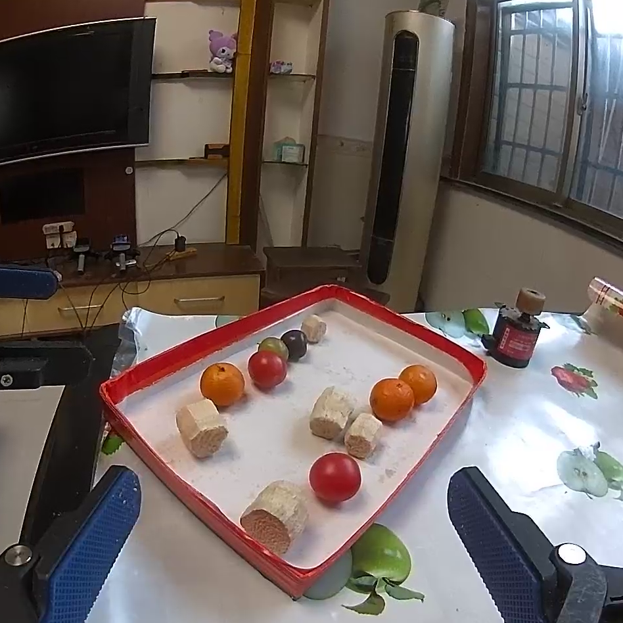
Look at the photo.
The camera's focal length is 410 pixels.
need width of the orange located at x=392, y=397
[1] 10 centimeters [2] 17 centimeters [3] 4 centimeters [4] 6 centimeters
3

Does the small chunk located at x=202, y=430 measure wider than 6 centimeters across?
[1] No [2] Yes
1

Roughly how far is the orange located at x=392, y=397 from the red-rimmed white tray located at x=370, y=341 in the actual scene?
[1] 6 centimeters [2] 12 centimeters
2

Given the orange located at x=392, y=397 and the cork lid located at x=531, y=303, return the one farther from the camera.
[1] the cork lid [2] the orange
1

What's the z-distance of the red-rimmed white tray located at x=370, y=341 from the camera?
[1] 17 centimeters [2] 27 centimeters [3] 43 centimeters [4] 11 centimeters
3

